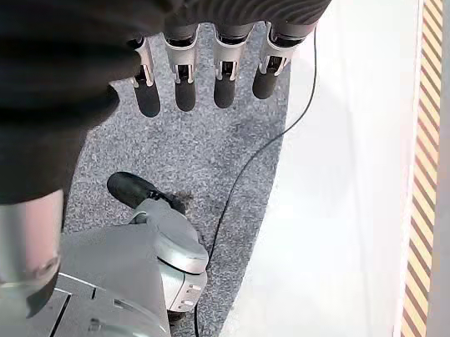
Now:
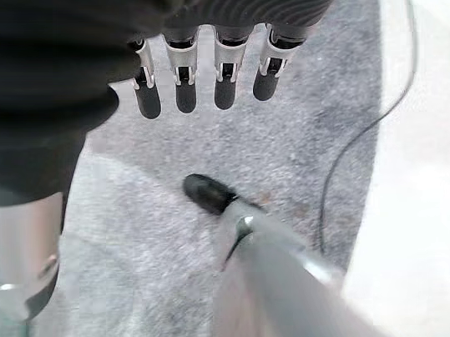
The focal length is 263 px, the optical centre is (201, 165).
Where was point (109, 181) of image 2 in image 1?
hidden
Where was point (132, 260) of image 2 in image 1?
hidden
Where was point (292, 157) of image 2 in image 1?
[212, 160]
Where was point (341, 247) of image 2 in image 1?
[246, 238]
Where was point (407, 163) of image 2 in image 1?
[301, 170]
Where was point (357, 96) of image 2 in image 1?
[268, 112]
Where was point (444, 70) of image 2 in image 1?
[334, 97]
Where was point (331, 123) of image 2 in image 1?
[245, 132]
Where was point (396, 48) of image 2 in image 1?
[300, 75]
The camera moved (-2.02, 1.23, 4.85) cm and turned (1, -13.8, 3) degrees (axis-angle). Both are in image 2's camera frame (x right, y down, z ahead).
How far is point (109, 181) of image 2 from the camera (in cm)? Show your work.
In image 1: hidden, so can't triangulate
Depth by eye: about 63.2 cm
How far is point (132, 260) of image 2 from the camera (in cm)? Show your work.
In image 1: hidden, so can't triangulate
Depth by eye: about 60.0 cm
